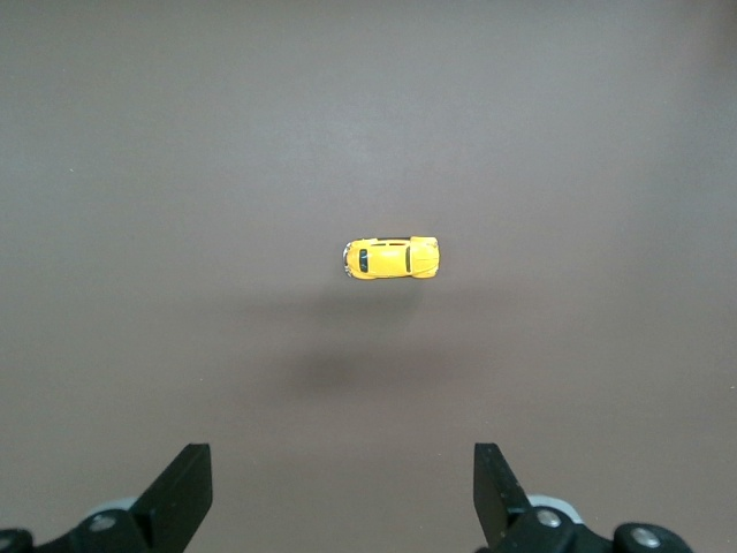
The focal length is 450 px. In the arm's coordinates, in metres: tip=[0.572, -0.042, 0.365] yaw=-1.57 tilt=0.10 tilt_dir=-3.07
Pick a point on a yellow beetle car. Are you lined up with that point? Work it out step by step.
Yellow beetle car: pixel (370, 258)
Spot straight below the gripper: (360, 278)
Offset right in the image ≈ 0.012 m
Offset up in the image ≈ 0.024 m
Image right, in the arm's axes = (cos(yaw), sin(yaw)) = (cos(-1.57), sin(-1.57)) = (0.001, -1.000)
Image up, in the arm's axes = (-sin(yaw), cos(yaw)) = (1.000, 0.001)
Move = offset right × image right + offset up × image up = 0.012 × (0.001, -1.000) + 0.024 × (1.000, 0.001) = (0.024, -0.012) m
Goal = tip + move = (0.572, -0.042) + (0.024, -0.012) = (0.596, -0.054) m
Length of the move = √(0.024² + (-0.012)²) = 0.027 m
Lined up (within 0.02 m)? 0.027 ≥ 0.02, so no
